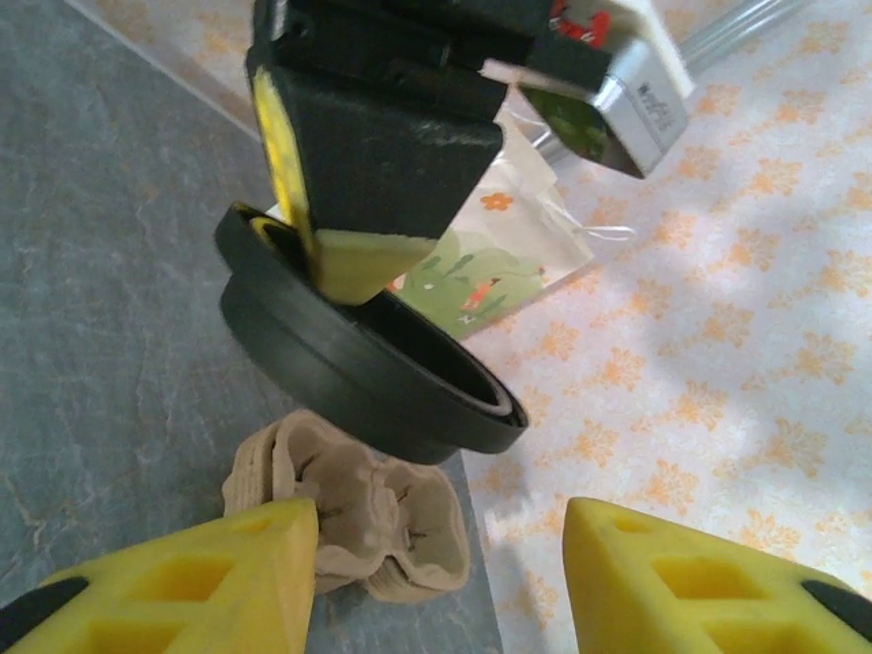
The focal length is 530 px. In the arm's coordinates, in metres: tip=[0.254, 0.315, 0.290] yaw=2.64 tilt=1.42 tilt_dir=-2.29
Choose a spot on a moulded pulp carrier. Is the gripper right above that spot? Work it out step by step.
Moulded pulp carrier: at (368, 523)
Going straight down, the gripper lands: left of the picture
Gap right in the picture ≈ 0.183 m
Gap up in the picture ≈ 0.143 m
Picture right, in the arm's axes = (cos(yaw), sin(yaw)) = (cos(2.64), sin(2.64)) = (-0.877, 0.481)
Picture up, in the arm's axes = (-sin(yaw), cos(yaw)) = (-0.481, -0.877)
Move = gap right * picture right + gap up * picture up = 0.183 * (-0.877, 0.481) + 0.143 * (-0.481, -0.877) = (-0.229, -0.037) m
Goal = tip + move = (0.254, 0.315) + (-0.229, -0.037) = (0.025, 0.278) m
Distance to move = sqrt((-0.229)^2 + (-0.037)^2) = 0.232 m
Lined up (within 0.02 m)? 0.232 >= 0.02, so no
